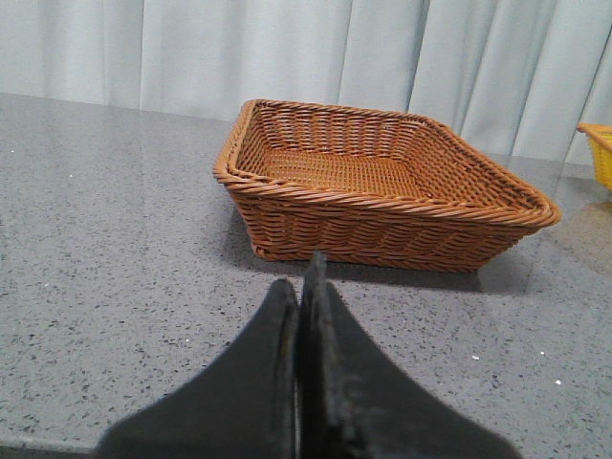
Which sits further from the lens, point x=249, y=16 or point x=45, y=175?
point x=249, y=16

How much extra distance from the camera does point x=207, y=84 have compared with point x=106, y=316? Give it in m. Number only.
0.491

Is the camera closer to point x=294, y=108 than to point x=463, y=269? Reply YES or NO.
NO

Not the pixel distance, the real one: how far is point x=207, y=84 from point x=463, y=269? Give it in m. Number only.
0.543

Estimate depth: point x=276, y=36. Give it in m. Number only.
0.725

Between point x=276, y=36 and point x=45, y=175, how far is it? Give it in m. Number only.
0.414

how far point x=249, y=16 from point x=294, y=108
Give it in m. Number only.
0.213

